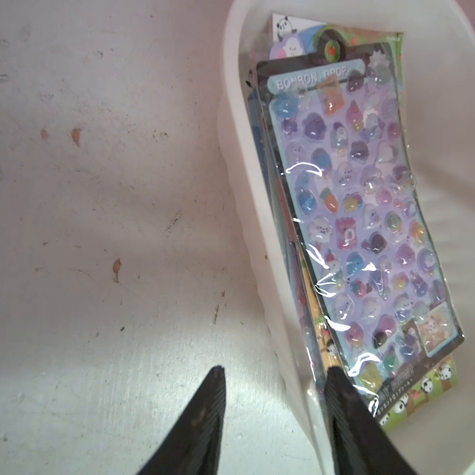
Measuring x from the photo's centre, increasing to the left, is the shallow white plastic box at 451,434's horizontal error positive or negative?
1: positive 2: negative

2

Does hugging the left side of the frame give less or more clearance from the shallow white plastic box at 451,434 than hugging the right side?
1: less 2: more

2

